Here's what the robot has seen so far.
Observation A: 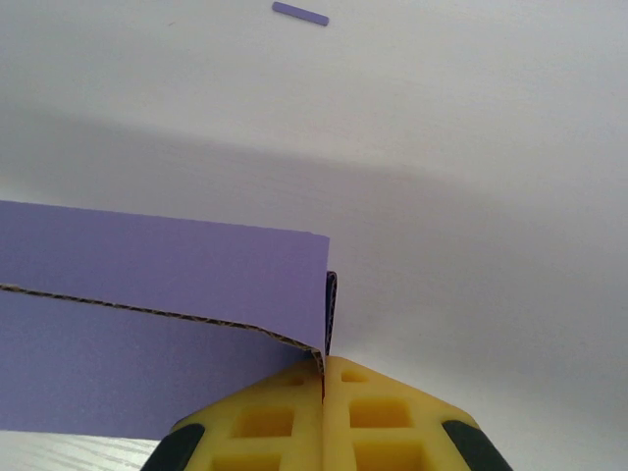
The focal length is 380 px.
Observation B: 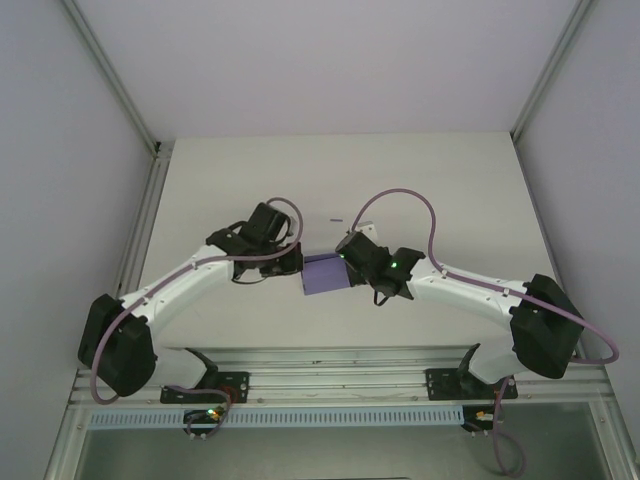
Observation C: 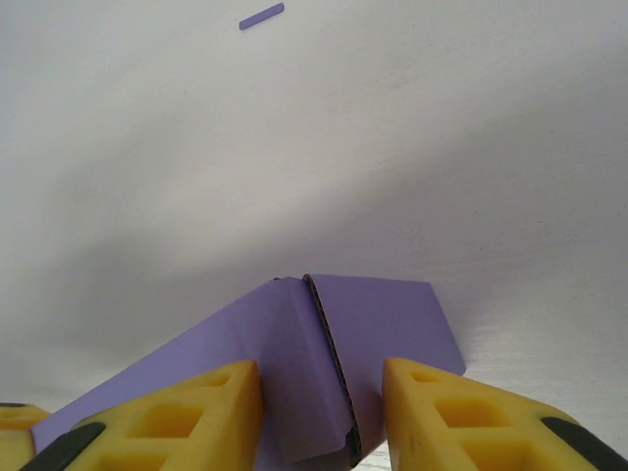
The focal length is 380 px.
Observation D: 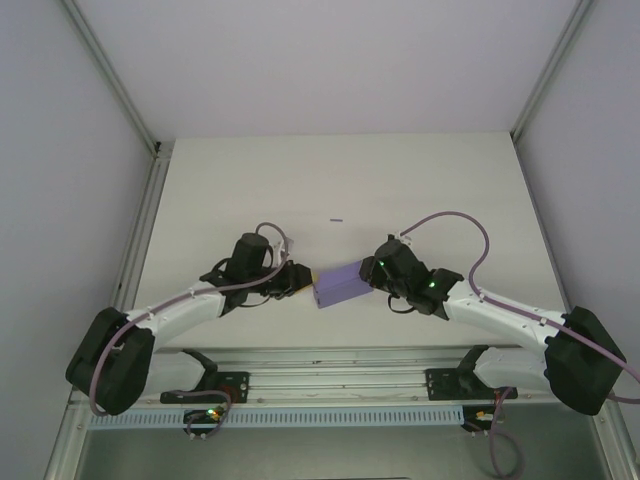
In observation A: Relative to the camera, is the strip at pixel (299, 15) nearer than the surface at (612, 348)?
no
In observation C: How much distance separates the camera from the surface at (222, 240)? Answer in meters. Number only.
0.238
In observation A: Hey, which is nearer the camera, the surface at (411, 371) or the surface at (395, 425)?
surface at (395, 425)
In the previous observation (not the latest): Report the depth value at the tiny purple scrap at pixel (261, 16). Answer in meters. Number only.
0.241
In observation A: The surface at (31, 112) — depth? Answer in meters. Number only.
0.215
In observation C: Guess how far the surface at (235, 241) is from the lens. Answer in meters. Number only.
0.233
